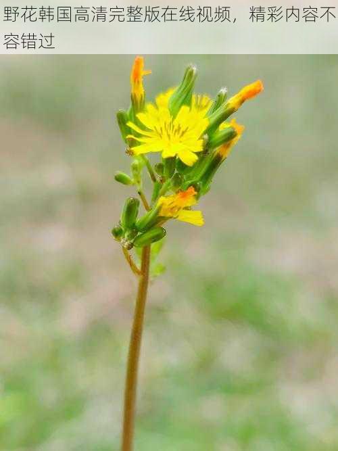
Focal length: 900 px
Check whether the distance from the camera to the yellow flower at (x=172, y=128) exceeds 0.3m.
No.

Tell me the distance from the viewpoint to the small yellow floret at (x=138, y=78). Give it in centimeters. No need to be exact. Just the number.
13

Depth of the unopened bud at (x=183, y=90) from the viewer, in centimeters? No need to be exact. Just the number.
13

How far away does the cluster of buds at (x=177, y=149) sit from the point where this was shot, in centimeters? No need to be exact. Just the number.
13

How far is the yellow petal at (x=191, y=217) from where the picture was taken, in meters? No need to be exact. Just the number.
0.13

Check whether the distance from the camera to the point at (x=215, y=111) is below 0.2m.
Yes.

